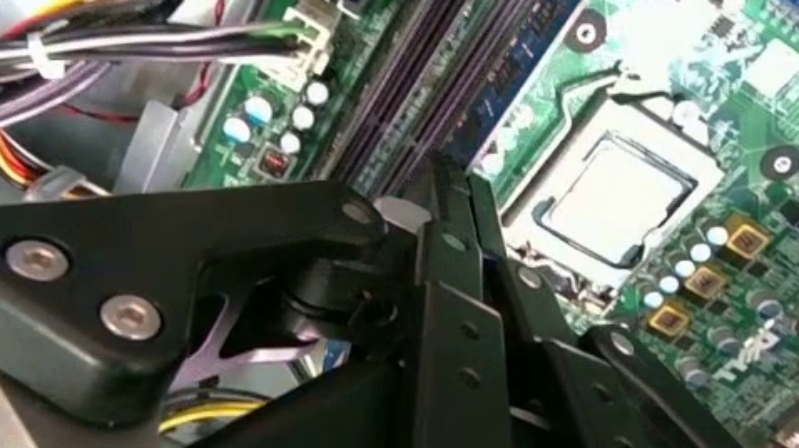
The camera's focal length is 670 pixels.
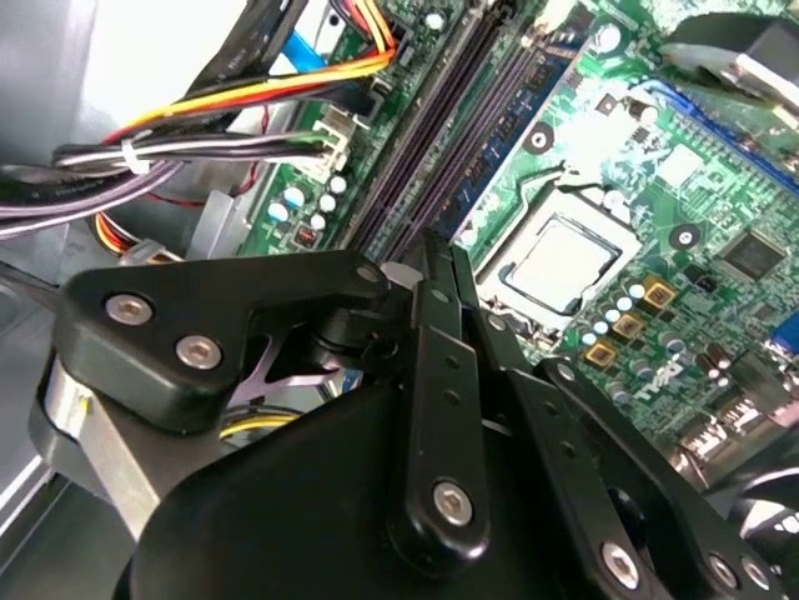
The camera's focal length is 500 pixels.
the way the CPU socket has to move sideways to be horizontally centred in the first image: left.
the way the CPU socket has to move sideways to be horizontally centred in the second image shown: left.
